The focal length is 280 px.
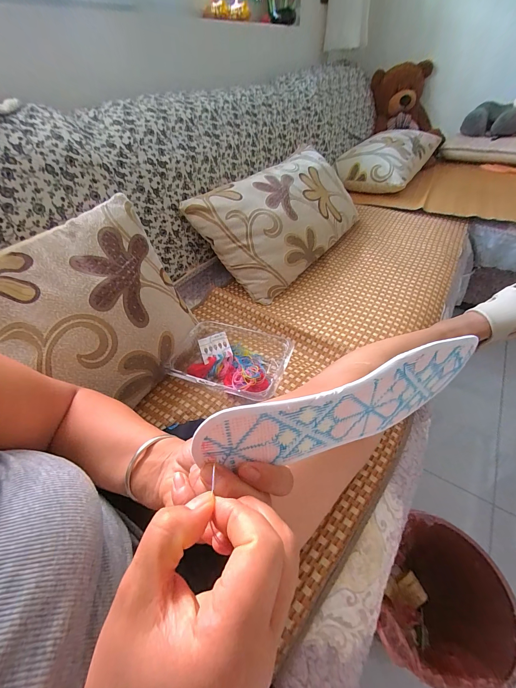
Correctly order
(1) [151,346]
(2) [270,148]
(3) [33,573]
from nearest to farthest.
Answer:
(3) [33,573], (1) [151,346], (2) [270,148]

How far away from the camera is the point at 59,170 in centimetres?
54.3

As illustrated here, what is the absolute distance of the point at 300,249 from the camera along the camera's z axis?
0.800 metres

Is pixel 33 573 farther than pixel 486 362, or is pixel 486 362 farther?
pixel 486 362

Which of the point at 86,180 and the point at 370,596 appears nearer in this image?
the point at 370,596

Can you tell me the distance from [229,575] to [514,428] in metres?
1.567

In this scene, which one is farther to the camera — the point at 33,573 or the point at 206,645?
the point at 33,573

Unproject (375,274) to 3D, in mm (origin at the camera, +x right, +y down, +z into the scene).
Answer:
(350, -206, 824)

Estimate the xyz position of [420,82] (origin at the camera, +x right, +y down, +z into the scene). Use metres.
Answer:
(0.924, -1.484, 1.569)

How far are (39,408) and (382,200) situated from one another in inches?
56.23

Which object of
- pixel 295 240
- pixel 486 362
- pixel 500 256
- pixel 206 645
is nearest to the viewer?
pixel 206 645

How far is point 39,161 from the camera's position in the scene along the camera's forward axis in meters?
0.524

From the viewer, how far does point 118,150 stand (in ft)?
2.082

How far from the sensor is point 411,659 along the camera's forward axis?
419 millimetres

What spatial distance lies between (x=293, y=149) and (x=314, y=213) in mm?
448

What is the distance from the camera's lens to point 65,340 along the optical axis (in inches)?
16.42

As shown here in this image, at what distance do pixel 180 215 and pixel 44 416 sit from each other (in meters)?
0.602

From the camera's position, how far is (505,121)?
4.751 feet

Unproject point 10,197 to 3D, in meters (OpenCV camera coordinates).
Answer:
(-0.440, -0.261, 0.491)

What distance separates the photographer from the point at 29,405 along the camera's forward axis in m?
0.268

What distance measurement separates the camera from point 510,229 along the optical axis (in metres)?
1.054

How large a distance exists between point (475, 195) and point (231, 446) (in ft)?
5.380

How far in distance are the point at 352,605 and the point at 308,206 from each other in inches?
35.84
